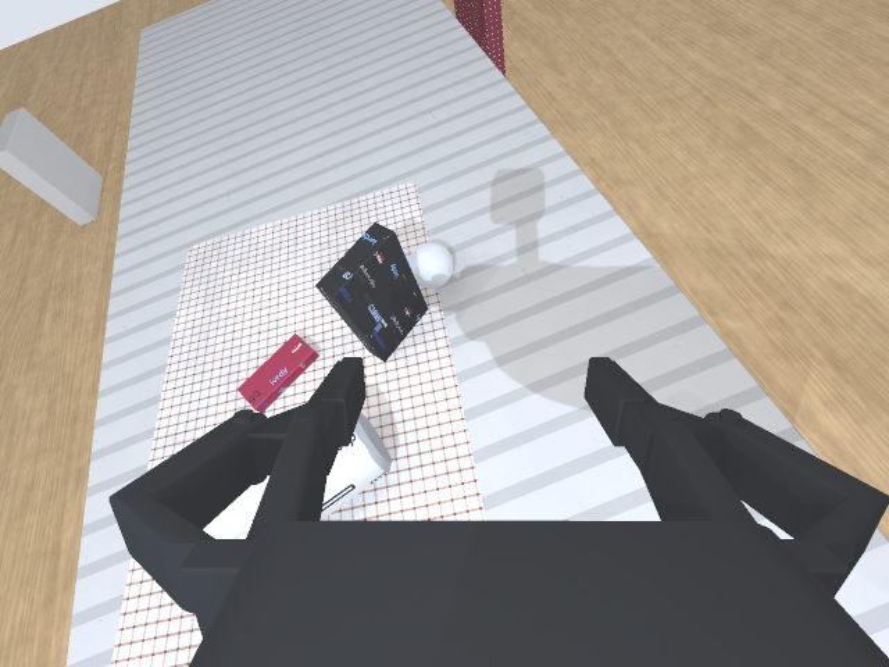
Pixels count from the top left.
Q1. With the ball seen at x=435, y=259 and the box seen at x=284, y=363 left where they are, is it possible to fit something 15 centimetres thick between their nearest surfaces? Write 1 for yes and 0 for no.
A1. 0

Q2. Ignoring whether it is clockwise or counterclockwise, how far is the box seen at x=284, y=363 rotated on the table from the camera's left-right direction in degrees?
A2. 48

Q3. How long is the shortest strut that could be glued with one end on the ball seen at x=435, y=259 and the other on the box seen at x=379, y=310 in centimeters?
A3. 1

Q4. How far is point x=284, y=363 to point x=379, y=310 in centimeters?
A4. 11

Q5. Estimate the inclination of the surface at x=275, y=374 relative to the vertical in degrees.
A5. 89

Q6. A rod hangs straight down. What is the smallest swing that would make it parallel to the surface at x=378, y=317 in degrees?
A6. 0

